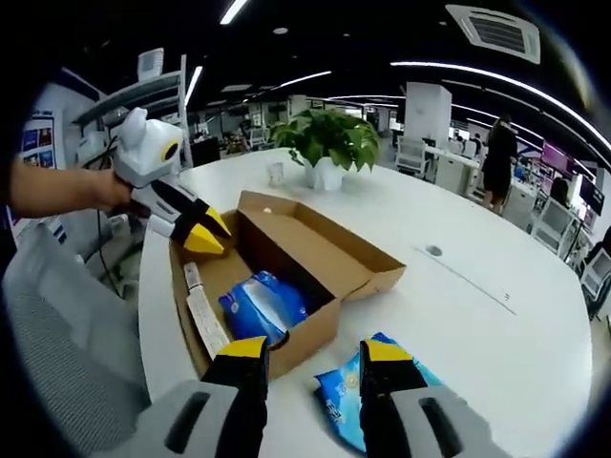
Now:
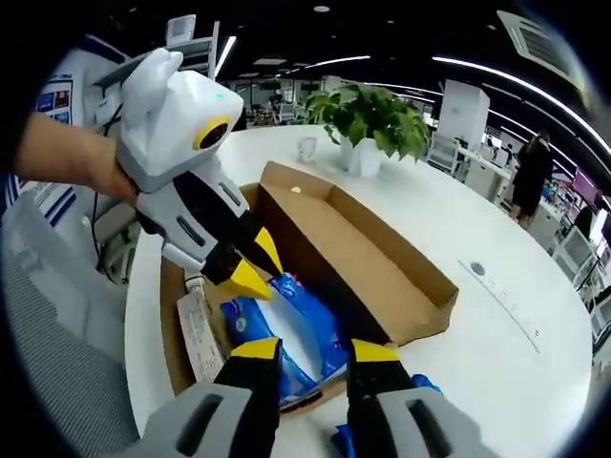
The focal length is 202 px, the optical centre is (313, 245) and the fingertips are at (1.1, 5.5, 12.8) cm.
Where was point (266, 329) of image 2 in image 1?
[252, 307]
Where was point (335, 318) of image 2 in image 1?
[300, 295]
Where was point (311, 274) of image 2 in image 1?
[282, 268]
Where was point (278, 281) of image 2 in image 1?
[259, 276]
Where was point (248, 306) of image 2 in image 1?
[239, 294]
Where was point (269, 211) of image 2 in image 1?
[248, 230]
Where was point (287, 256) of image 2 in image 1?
[264, 259]
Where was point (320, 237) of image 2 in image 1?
[288, 243]
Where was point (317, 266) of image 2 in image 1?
[287, 263]
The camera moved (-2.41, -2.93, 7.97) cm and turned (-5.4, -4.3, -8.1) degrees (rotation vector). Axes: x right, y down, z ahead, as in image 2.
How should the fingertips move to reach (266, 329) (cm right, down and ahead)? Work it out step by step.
Same point in image 1: (252, 307)
Lens distortion: small
Corrected for the turn = (252, 307) rotated by (5.4, 4.3, 8.1) degrees = (263, 278)
Disparity in y = 278 − 329 = -51 px
Pixels from centre = 278 − 245 = 33 px
Depth = (focal length × move down − pixels from centre × move ahead) ÷ disparity = (202 × (-2.93) − 33 × 7.97) ÷ (-51) = (-591.86 − 263.01) ÷ (-51) = -854.87 ÷ (-51) = 16.8 cm
Right of the camera ≈ -4.2 cm
Down from the camera ≈ 7.6 cm
Offset = (right, down, depth) − fingertips = (-4.2, 7.6, 16.8) − (1.1, 5.5, 12.8) = (-5.3, 2.1, 4.0) cm
If I closed now, would that point be between the fingertips? no
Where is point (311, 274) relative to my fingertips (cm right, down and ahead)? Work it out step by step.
Same point in image 1: (282, 268)
Lens distortion: small
Corrected for the turn = (282, 268) rotated by (5.4, 4.3, 8.1) degrees = (296, 245)
Disparity in y = 245 − 274 = -29 px
Pixels from centre = 245 − 245 = 0 px
Depth = (focal length × move down − pixels from centre × move ahead) ÷ disparity = (202 × (-2.93) − 0 × 7.97) ÷ (-29) = (-591.86 − 0) ÷ (-29) = -591.86 ÷ (-29) = 20.4 cm
Right of the camera = (x − centre x) × depth ÷ focal length = (311 − 313) × 20.4 ÷ 202 = -0.2 cm
Down from the camera = (y − centre y) × depth ÷ focal length = (274 − 245) × 20.4 ÷ 202 = 2.9 cm
Offset = (right, down, depth) − fingertips = (-0.2, 2.9, 20.4) − (1.1, 5.5, 12.8) = (-1.3, -2.6, 7.6) cm
If I closed now, would that point be between the fingertips? no
